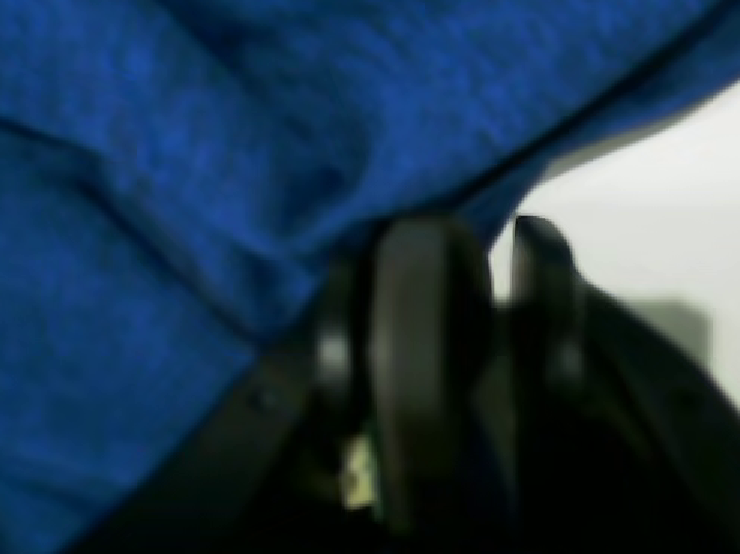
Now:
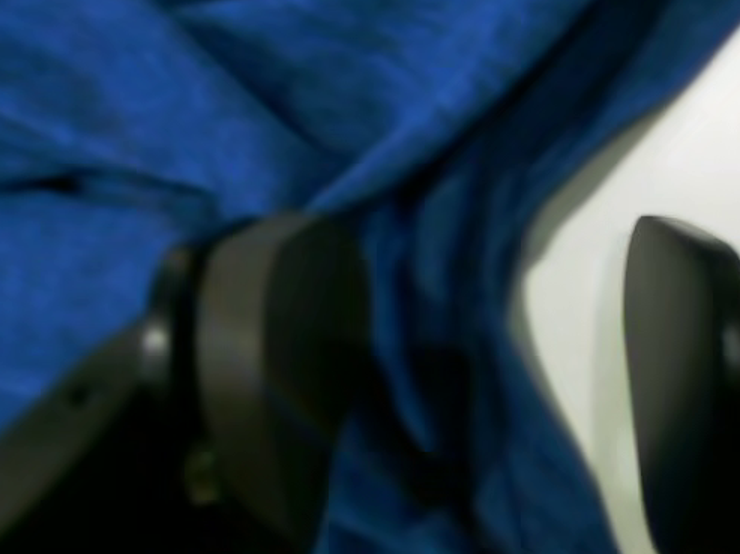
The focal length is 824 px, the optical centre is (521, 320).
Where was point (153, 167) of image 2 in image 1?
[49, 128]
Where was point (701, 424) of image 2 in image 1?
on the gripper
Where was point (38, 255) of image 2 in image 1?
out of view
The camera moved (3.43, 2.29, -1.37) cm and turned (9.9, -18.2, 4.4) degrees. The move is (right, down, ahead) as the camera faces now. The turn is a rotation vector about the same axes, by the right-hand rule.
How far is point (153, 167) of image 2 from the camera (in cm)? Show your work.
Match in image 1: (49, 128)
Lens distortion: small
With the camera's turn undone = (49, 128) rotated by (-9.9, 18.2, -4.4) degrees = (352, 310)
Parallax in x = 352 − 153 = 199 px
Pixels from centre = 352 − 521 = -169 px
Depth = (focal length × move right − pixels from centre × move ahead) ÷ parallax = (824 × 3.43 − (-169) × (-1.37)) ÷ 199 = (2826.32 − 231.53) ÷ 199 = 2594.79 ÷ 199 = 13.0 cm
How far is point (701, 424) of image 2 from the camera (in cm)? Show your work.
Match in image 1: it moves with the camera, so can't triangulate
Estimated depth ≈ 8.5 cm
